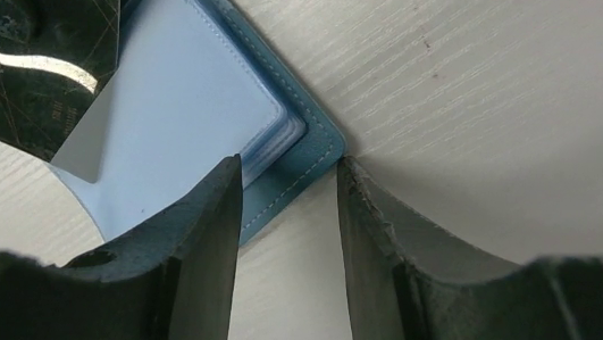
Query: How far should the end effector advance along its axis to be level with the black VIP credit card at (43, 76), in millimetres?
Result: About 38 millimetres along the axis.
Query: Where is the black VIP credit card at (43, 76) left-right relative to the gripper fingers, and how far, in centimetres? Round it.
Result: 9 centimetres to the left, more or less.
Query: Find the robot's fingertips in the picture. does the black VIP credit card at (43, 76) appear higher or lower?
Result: The black VIP credit card at (43, 76) is higher in the picture.
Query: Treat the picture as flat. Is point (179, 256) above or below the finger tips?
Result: In the picture, point (179, 256) is below the finger tips.
